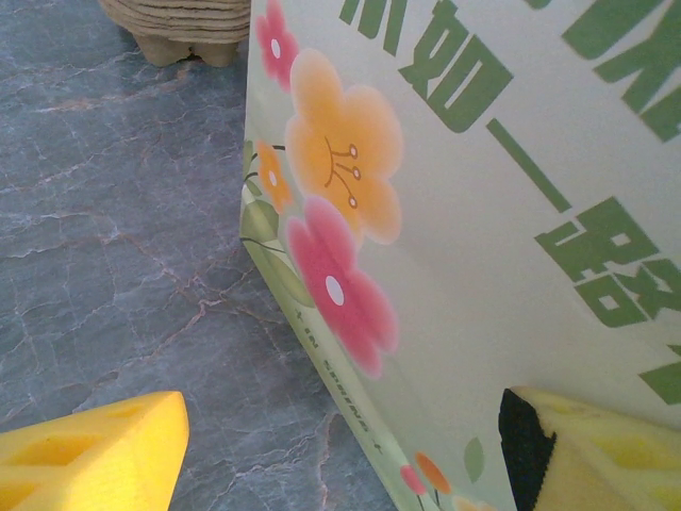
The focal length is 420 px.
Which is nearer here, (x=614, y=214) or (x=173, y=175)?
(x=614, y=214)

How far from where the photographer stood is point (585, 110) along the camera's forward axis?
61 millimetres

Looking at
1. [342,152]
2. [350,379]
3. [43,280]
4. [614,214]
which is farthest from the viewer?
[43,280]

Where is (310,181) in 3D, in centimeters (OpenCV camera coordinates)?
(-0.9, -2.7, 14.8)

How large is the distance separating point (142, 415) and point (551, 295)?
0.080 metres

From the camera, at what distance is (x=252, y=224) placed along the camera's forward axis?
0.223 m

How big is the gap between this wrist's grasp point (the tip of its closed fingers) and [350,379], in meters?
0.097

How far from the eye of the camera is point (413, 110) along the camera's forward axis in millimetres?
91

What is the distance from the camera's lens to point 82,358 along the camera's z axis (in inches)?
8.20

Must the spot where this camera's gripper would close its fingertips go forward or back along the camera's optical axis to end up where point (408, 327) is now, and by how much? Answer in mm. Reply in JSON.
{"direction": "forward", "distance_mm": 32}

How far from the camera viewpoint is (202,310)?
0.234 meters

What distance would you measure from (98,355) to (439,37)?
0.699ft

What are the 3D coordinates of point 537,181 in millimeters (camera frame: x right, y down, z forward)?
(35, -13, 72)

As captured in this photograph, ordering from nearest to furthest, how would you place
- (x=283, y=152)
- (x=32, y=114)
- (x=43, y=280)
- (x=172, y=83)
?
(x=283, y=152), (x=43, y=280), (x=32, y=114), (x=172, y=83)

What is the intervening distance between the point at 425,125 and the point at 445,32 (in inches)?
0.72

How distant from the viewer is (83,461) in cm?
6.3

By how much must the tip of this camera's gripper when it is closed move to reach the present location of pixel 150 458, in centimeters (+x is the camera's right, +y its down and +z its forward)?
(-3.7, 0.4, -1.4)

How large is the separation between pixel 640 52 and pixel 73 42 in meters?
0.352

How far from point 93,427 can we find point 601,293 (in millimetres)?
91

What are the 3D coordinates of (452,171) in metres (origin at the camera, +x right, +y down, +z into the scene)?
(0.025, -0.018, 0.088)

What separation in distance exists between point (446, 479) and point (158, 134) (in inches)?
10.23

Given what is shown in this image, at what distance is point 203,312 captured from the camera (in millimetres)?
234

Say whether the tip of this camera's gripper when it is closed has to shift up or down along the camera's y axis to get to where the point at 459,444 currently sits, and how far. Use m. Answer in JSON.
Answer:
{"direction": "down", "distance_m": 0.022}

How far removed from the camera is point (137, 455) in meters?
0.075

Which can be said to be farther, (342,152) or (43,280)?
(43,280)

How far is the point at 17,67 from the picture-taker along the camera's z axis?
273 millimetres

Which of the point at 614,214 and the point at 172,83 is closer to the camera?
the point at 614,214
